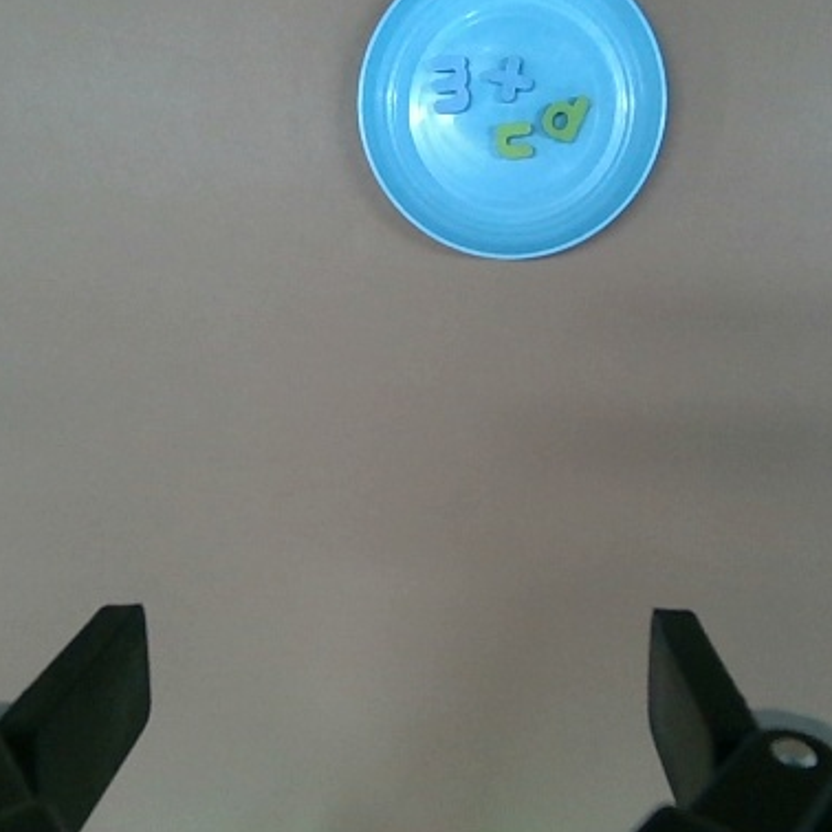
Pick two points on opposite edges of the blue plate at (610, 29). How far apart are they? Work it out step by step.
Real size: about 20.0 cm
Opposite edges: (357, 101), (668, 101)
Apparent size = 668 - 357 = 311 px
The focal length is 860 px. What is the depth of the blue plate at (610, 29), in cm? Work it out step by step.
Distance = focal length * real size / apparent size = 860 * 20.0 / 311 = 55.3 cm
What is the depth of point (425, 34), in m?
0.560
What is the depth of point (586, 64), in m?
0.563
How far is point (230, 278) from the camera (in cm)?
60.1
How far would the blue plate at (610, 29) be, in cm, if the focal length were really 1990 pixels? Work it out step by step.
Distance = focal length * real size / apparent size = 1990 * 20.0 / 311 = 128.0 cm
